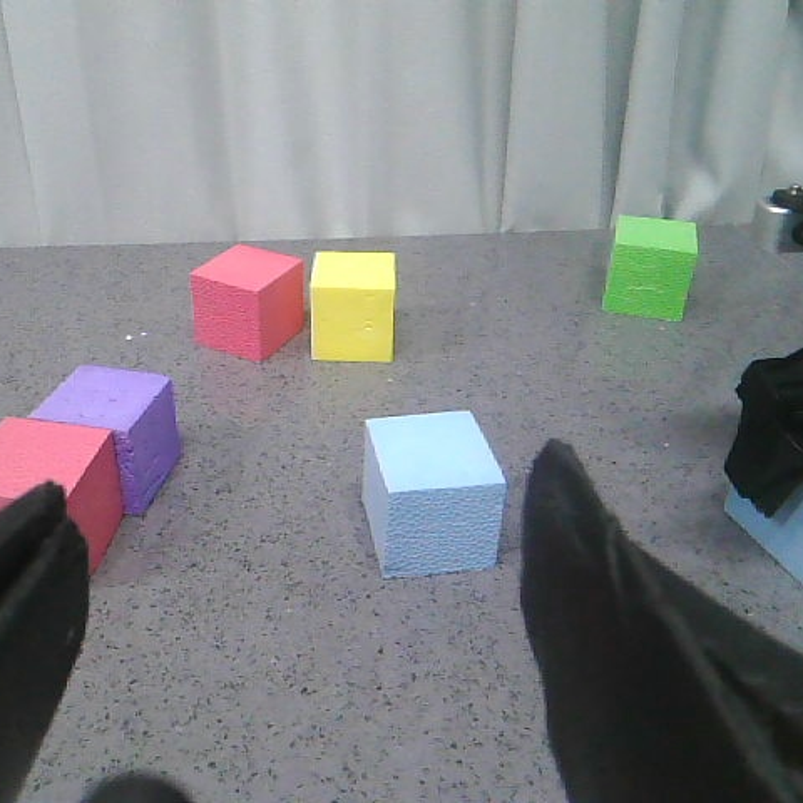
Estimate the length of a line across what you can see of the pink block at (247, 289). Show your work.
Actual size ≈ 8.7 cm
Edges: (247, 246), (247, 357)
Apparent size = 357 - 246 = 111 px
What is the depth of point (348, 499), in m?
0.476
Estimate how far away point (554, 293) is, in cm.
69.6
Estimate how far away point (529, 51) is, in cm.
71.0
